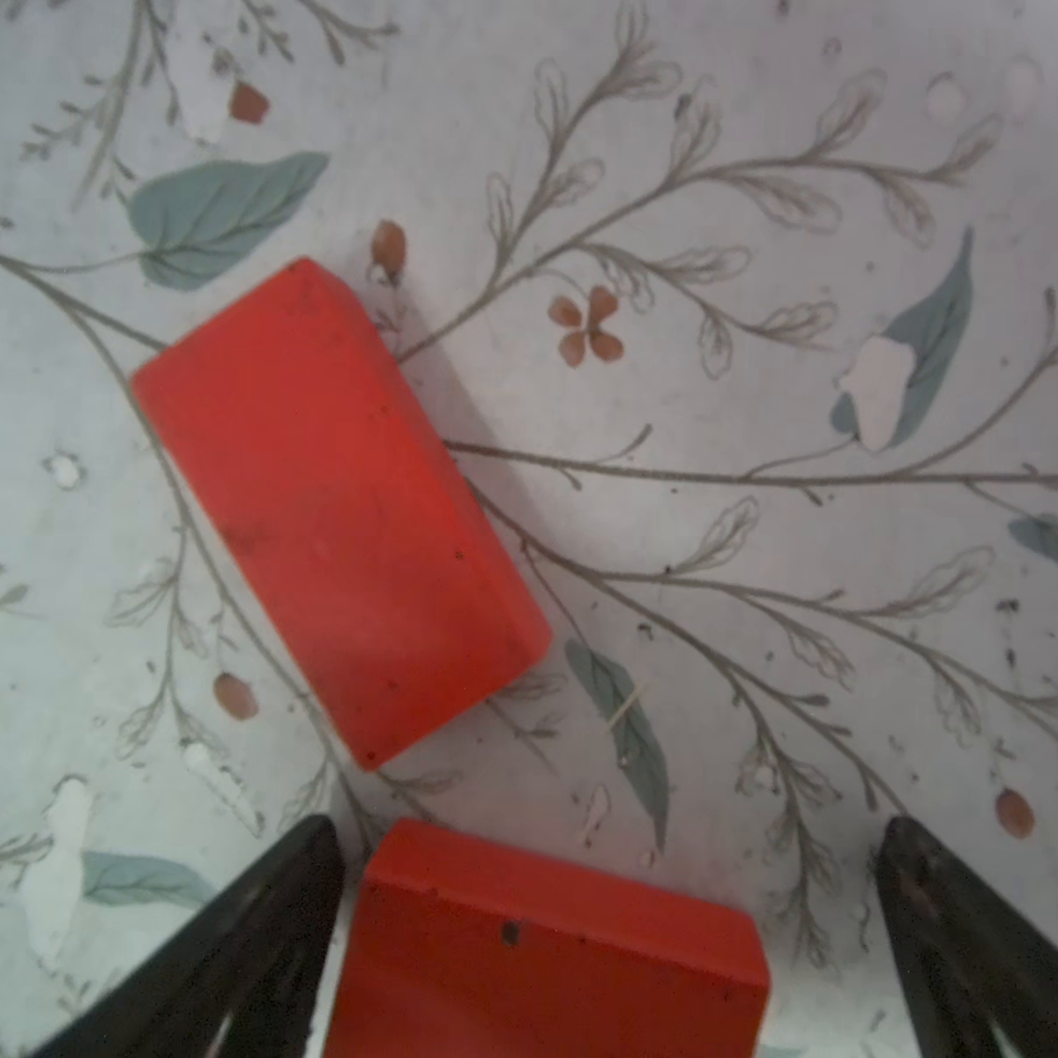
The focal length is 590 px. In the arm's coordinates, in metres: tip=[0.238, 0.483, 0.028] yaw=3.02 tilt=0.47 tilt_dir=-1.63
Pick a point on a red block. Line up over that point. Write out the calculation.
Red block: at (279, 406)
Spot straight below the gripper: (615, 846)
Error right in the image ≈ -0.045 m
Error up in the image ≈ 0.064 m
Image right, in the arm's axes = (cos(yaw), sin(yaw)) = (cos(3.02), sin(3.02)) = (-0.993, 0.121)
Image up, in the arm's axes = (-sin(yaw), cos(yaw)) = (-0.121, -0.993)
Move = error right × image right + error up × image up = -0.045 × (-0.993, 0.121) + 0.064 × (-0.121, -0.993) = (0.037, -0.069) m
Goal = tip + move = (0.238, 0.483) + (0.037, -0.069) = (0.275, 0.414) m
Distance to move = √(0.037² + (-0.069)²) = 0.078 m
Lined up to begin with (within 0.02 m)? 0.078 ≥ 0.02, so no
